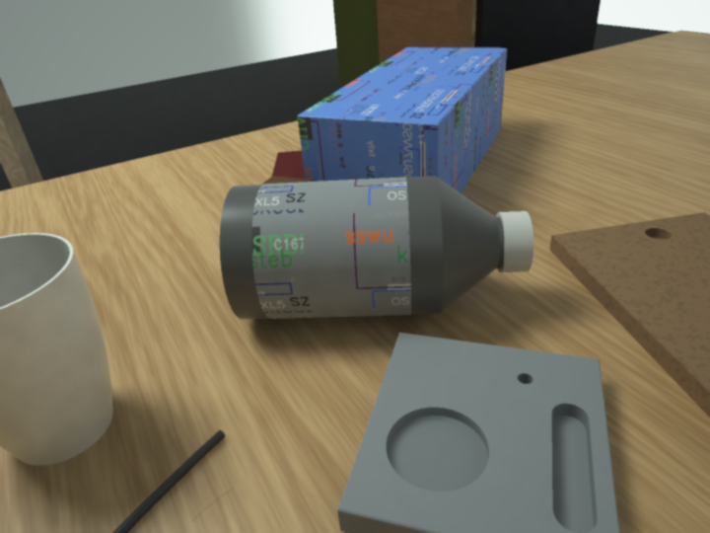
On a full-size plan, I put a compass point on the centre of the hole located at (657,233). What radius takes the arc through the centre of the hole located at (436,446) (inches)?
8.0
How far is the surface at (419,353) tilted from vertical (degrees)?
90
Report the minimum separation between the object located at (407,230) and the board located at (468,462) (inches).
0.5
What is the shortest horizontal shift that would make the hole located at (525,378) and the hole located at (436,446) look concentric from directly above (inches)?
2.0
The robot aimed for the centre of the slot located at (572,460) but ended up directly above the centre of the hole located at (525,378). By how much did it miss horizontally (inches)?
1.6
